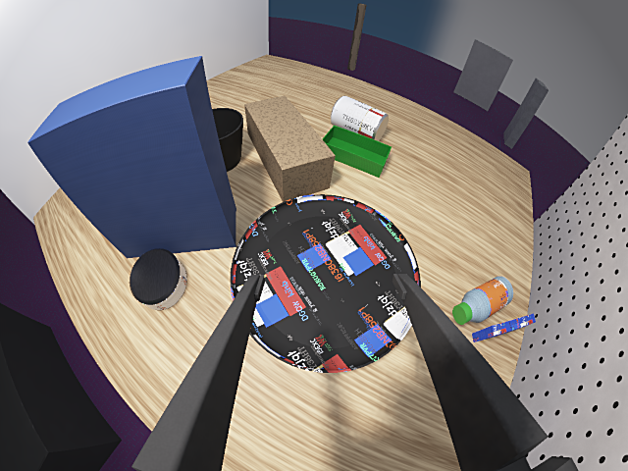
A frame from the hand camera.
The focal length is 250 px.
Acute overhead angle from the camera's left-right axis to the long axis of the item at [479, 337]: 3°
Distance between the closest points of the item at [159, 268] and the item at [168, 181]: 0.6cm
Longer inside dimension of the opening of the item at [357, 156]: 12.4cm
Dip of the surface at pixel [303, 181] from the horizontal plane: 90°
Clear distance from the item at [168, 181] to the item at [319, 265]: 0.8cm
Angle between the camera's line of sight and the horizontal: 58°
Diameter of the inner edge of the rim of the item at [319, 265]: 26.2cm
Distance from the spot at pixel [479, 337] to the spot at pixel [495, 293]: 6.7cm
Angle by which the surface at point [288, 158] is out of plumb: 90°
